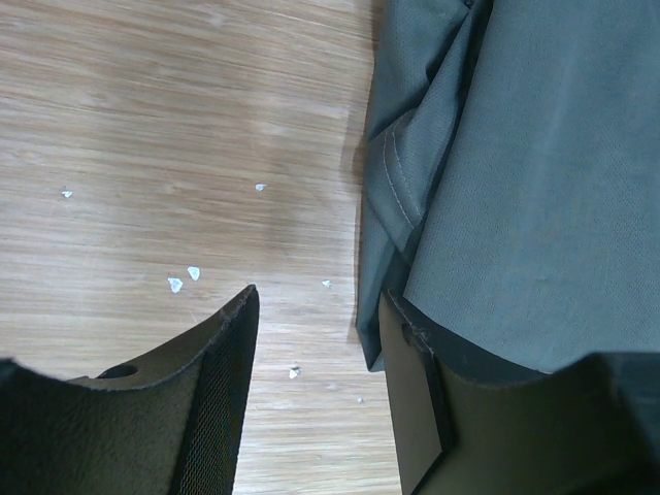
### Quick check: how far is the surface at <288, 32> from the surface at <255, 43> (mm)? No need to be exact. Use a full sentence.
The distance from the surface at <288, 32> to the surface at <255, 43> is 15 mm.

### Is the camera more than 100 mm away from the surface at <467, 318>? Return a boolean.
True

### distance from camera to the surface at <174, 141> (mm)? No need to be exact. Use a full sentence.
Measured from the camera, the surface at <174, 141> is 175 mm away.

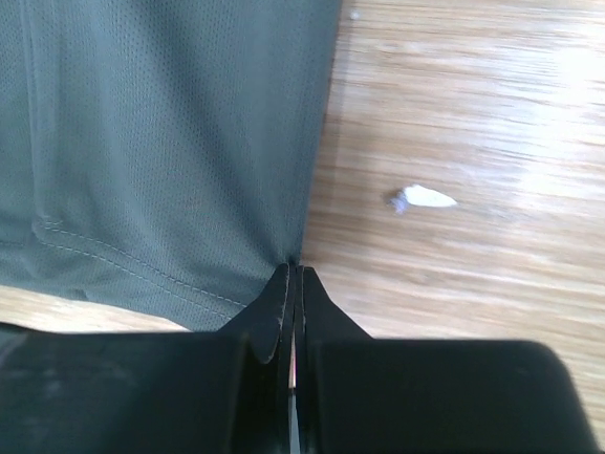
### Quick check: how far is the surface at <504, 329> from the surface at <466, 14> (mm)? No need to be exact. Use a full sentence.
The distance from the surface at <504, 329> to the surface at <466, 14> is 107 mm.

### Is the camera more than 200 mm away from the surface at <477, 164>? Return a boolean.
False

### distance from camera to the surface at <71, 294> (mm)? No need to be exact. Use a full sentence.
Measured from the camera, the surface at <71, 294> is 182 mm away.

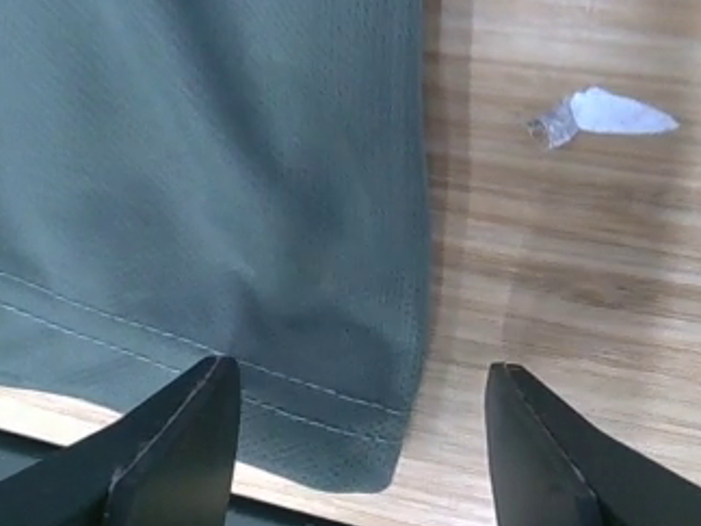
### Quick check: how far is the surface at <165, 137> from the surface at <342, 165> (mm)? No need to be exact. Use a full sentence.
The distance from the surface at <165, 137> to the surface at <342, 165> is 34 mm.

### Is the camera more than 50 mm away from the surface at <130, 479>? Return a boolean.
True

### distance from camera to the surface at <487, 85> (mm)? No need to be exact. Use a full sentence.
Measured from the camera, the surface at <487, 85> is 139 mm away.

